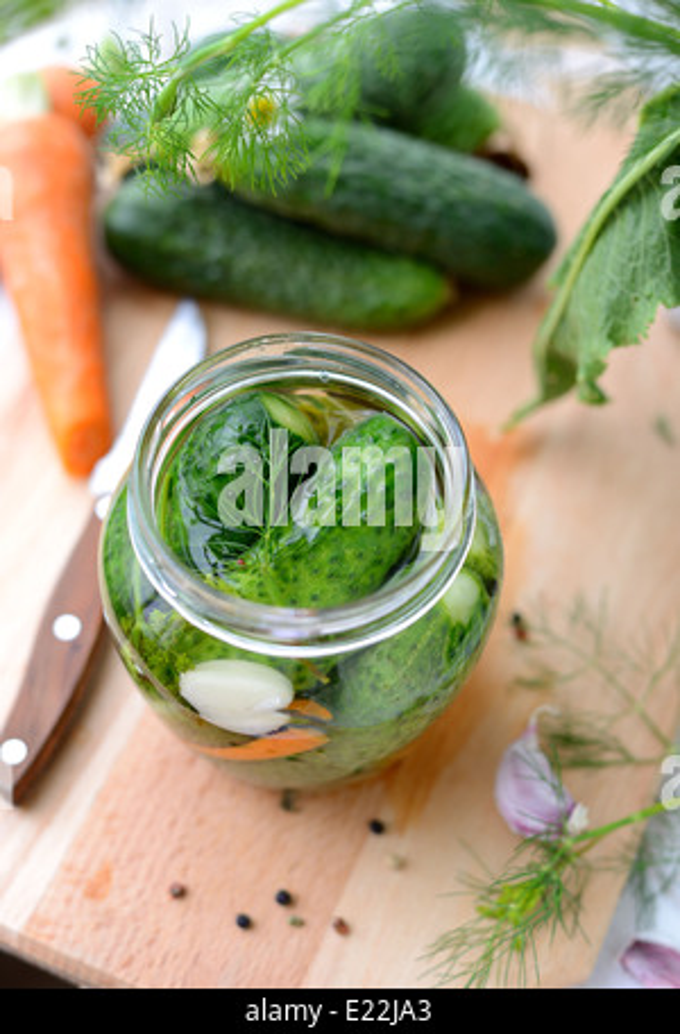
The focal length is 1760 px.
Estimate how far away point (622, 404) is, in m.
0.60
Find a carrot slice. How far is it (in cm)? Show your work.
Pixel: (268, 747)
Edge pixels: (196, 749), (327, 738)
Span in pixels = sqrt((327 - 196)^2 + (749 - 738)^2) = 131 px
True span: about 3.4 cm
Distance from the camera = focal length * true span / span in pixels = 1760 * 3.4 / 131 = 45.7 cm
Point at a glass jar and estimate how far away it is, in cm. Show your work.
Pixel: (304, 647)
Edge pixels: (282, 787), (336, 338)
Span in pixels = sqrt((336 - 282)^2 + (787 - 338)^2) = 452 px
True span: about 11.6 cm
Distance from the camera = focal length * true span / span in pixels = 1760 * 11.6 / 452 = 45.2 cm
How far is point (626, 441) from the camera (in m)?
0.59
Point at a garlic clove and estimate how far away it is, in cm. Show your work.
Pixel: (239, 695)
Edge pixels: (180, 681), (286, 706)
Span in pixels = sqrt((286 - 180)^2 + (706 - 681)^2) = 109 px
True span: about 2.7 cm
Distance from the camera = focal length * true span / span in pixels = 1760 * 2.7 / 109 = 43.6 cm
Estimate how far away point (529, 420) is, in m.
0.59
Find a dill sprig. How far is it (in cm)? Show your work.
Pixel: (524, 910)
Edge pixels: (438, 982), (660, 803)
Span in pixels = sqrt((660 - 438)^2 + (982 - 803)^2) = 285 px
True span: about 8.1 cm
Distance from the camera = focal length * true span / span in pixels = 1760 * 8.1 / 285 = 50.0 cm
